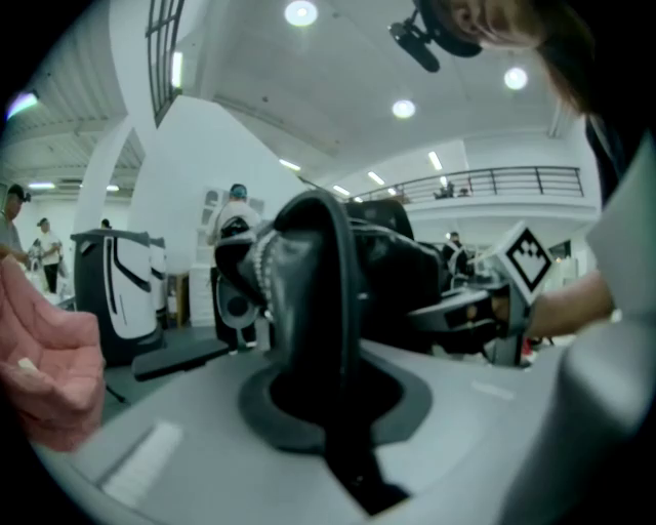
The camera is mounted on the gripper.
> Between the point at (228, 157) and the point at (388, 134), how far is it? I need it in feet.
18.3 ft
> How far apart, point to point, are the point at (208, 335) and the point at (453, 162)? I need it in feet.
29.3 ft
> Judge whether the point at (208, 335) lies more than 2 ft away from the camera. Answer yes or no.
yes
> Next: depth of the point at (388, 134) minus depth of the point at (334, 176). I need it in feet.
-9.3 ft
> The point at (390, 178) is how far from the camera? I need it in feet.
22.1 ft
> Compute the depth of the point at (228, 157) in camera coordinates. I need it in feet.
6.5 ft
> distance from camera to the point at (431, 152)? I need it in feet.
15.4 ft
